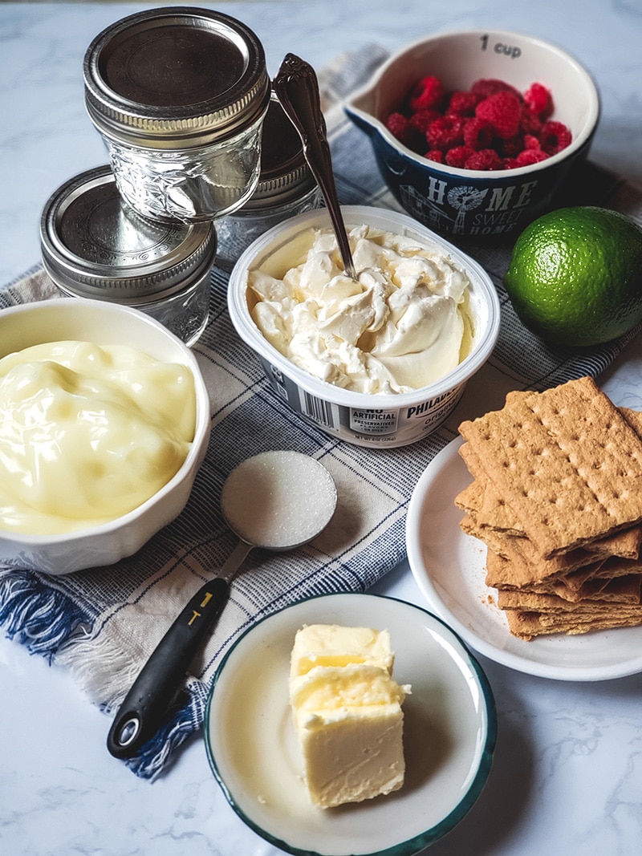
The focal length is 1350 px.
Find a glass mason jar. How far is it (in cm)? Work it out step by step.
Location: (179, 111)
Endpoints: (160, 8), (201, 220)
Span in the image = √((201 − 160)² + (220 − 8)²) = 216 px
Physical span ≈ 9.0 cm
Distance = focal length × physical span ÷ span in the image = 1350 × 9.0 ÷ 216 = 56.2 cm
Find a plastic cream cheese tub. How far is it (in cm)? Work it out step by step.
Location: (335, 398)
Endpoints: (241, 259), (459, 398)
Span in the image = √((459 − 241)² + (398 − 259)²) = 259 px
Physical span ≈ 10.9 cm
Distance = focal length × physical span ÷ span in the image = 1350 × 10.9 ÷ 259 = 56.8 cm
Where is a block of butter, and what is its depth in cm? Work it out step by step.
Location: (347, 713)
Endpoints: (335, 626), (358, 801)
Span in the image = √((358 − 335)² + (801 − 626)²) = 177 px
Physical span ≈ 6.2 cm
Distance = focal length × physical span ÷ span in the image = 1350 × 6.2 ÷ 177 = 47.3 cm
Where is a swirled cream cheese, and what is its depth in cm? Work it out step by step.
Location: (363, 310)
Endpoints: (249, 294), (465, 326)
Span in the image = √((465 − 249)² + (326 − 294)²) = 218 px
Physical span ≈ 9.1 cm
Distance = focal length × physical span ÷ span in the image = 1350 × 9.1 ÷ 218 = 56.4 cm
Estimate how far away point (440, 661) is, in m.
0.505
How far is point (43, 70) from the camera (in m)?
0.751
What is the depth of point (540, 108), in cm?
66.3
